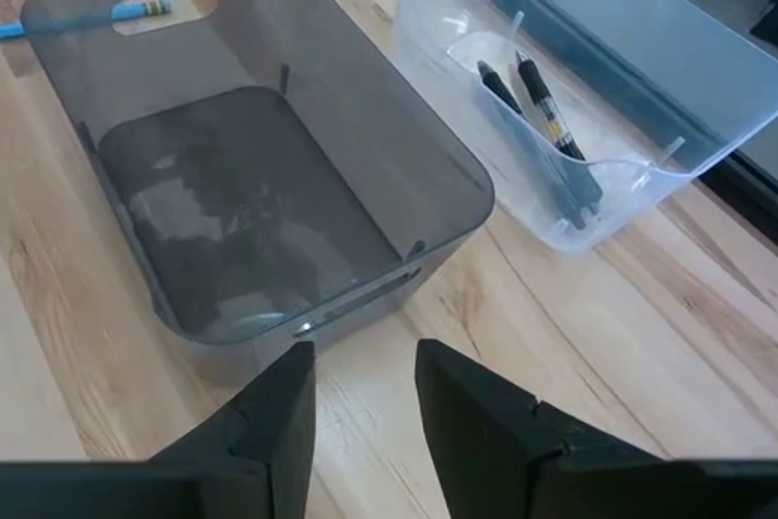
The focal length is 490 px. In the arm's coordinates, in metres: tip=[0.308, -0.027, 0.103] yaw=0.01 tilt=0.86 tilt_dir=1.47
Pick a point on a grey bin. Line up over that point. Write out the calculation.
Grey bin: at (274, 196)
Where the gripper would land: (307, 448)
Gap right in the picture: about -0.021 m
Gap up in the picture: about 0.137 m
Picture right, in the arm's axes = (cos(yaw), sin(yaw)) = (cos(0.01), sin(0.01)) = (1.000, 0.010)
Picture up, in the arm's axes = (-sin(yaw), cos(yaw)) = (-0.010, 1.000)
Move = gap right * picture right + gap up * picture up = -0.021 * (1.000, 0.010) + 0.137 * (-0.010, 1.000) = (-0.022, 0.137) m
Target = tip + move = (0.308, -0.027) + (-0.022, 0.137) = (0.286, 0.110) m
Length of the move = sqrt((-0.022)^2 + 0.137^2) = 0.139 m
Lined up already (within 0.02 m)? 0.139 >= 0.02, so no
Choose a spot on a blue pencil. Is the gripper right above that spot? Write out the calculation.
Blue pencil: at (3, 30)
Where the gripper would land: (307, 448)
Gap right in the picture: about -0.201 m
Gap up in the picture: about 0.251 m
Picture right, in the arm's axes = (cos(yaw), sin(yaw)) = (cos(0.01), sin(0.01)) = (1.000, 0.010)
Picture up, in the arm's axes = (-sin(yaw), cos(yaw)) = (-0.010, 1.000)
Move = gap right * picture right + gap up * picture up = -0.201 * (1.000, 0.010) + 0.251 * (-0.010, 1.000) = (-0.204, 0.249) m
Target = tip + move = (0.308, -0.027) + (-0.204, 0.249) = (0.104, 0.222) m
Length of the move = sqrt((-0.204)^2 + 0.249^2) = 0.322 m
Lined up (within 0.02 m)? 0.322 >= 0.02, so no
